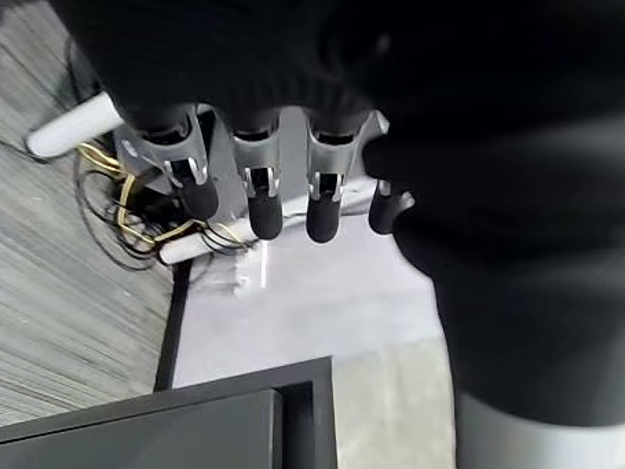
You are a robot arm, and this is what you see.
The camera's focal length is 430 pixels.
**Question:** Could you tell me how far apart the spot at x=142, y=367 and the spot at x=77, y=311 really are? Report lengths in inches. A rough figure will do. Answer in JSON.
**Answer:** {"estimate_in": 7}

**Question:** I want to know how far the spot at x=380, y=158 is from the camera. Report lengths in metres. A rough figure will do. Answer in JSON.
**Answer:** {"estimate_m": 0.07}

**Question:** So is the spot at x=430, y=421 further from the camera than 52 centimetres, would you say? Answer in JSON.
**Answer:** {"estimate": false}

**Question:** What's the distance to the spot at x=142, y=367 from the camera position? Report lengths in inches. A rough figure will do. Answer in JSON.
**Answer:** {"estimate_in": 34}

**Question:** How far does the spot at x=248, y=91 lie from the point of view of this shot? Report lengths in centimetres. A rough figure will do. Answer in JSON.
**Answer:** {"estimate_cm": 7}

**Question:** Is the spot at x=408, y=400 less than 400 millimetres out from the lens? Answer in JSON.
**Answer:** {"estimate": true}

